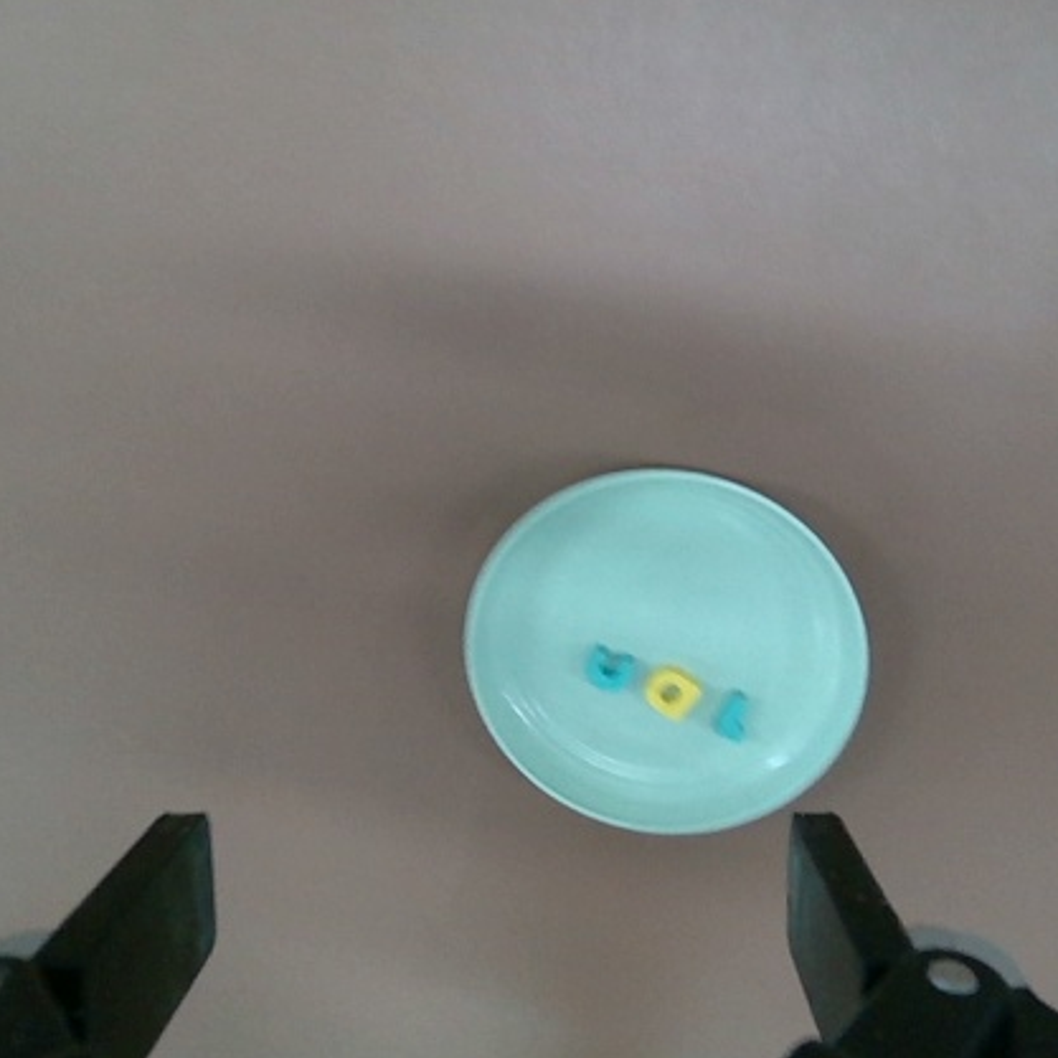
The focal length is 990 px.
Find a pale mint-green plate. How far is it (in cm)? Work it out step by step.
Pixel: (673, 567)
Opposite edges: (468, 652), (866, 652)
Size in the image = 866 - 468 = 398 px
Physical size ≈ 19.7 cm
Distance from the camera = focal length × physical size / size in the image = 990 × 19.7 / 398 = 49.0 cm
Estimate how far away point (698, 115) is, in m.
0.439
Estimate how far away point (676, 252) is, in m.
0.457
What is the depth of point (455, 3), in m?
0.438
